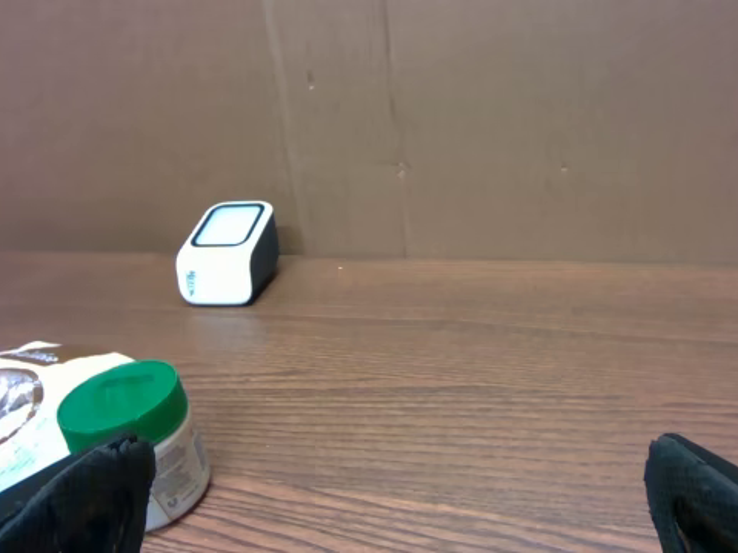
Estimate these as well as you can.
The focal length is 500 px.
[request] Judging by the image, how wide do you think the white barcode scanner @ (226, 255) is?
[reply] I'd estimate 0.111 metres.
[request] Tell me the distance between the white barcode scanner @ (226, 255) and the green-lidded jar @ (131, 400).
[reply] Straight line: 0.282 metres.
